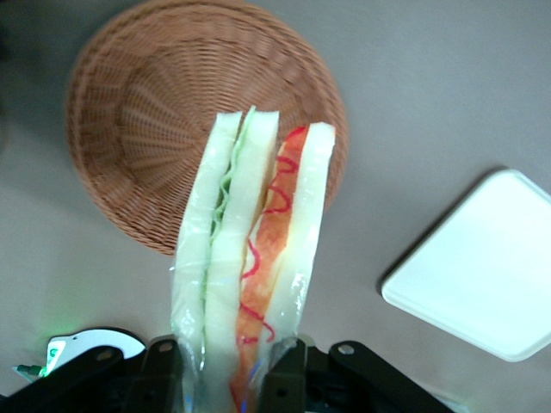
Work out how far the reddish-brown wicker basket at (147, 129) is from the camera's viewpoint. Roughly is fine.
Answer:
Around 378 mm
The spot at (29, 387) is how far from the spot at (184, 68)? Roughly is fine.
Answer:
Around 326 mm
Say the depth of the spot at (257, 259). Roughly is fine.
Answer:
Around 118 mm
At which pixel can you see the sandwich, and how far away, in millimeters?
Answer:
(254, 249), 119 mm
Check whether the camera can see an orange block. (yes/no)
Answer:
No
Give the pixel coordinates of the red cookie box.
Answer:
I can't tell, because I don't see any red cookie box.
